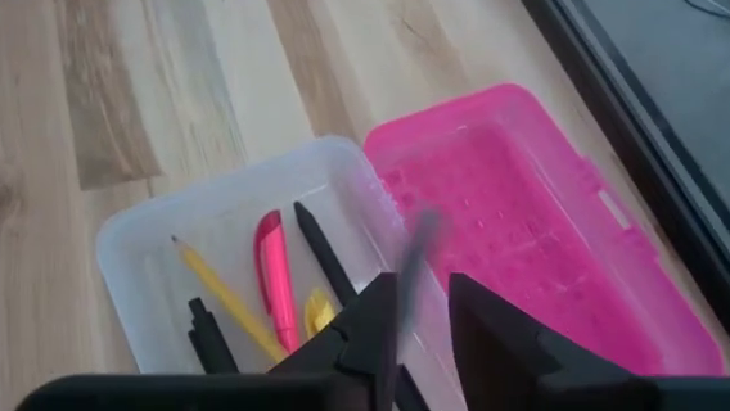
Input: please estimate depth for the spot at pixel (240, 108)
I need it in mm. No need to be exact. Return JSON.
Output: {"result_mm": 267}
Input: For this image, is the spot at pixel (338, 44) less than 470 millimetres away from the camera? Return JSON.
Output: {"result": true}
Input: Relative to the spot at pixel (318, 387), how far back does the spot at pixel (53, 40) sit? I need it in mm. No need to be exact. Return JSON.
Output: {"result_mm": 227}
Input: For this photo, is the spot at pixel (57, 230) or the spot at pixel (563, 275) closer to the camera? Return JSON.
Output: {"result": "spot at pixel (57, 230)"}
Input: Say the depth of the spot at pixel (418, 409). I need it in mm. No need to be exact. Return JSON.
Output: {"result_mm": 199}
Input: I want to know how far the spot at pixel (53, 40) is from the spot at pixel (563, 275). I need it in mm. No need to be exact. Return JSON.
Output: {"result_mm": 346}
